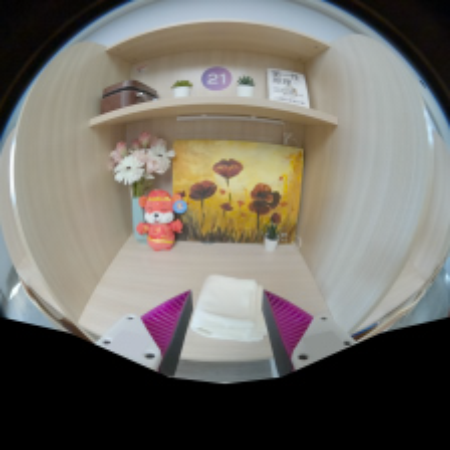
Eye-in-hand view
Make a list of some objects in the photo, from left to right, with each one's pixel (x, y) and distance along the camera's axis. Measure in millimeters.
- brown leather box: [125, 93], 319 mm
- flower vase: [137, 213], 605 mm
- red plush toy: [161, 226], 606 mm
- small potted plant: [179, 89], 386 mm
- round purple sign: [217, 77], 486 mm
- folded white towel: [228, 308], 398 mm
- poppy flower painting: [234, 189], 635 mm
- small potted plant: [246, 87], 383 mm
- flower vase: [270, 244], 647 mm
- small potted plant: [272, 236], 656 mm
- white book: [284, 85], 450 mm

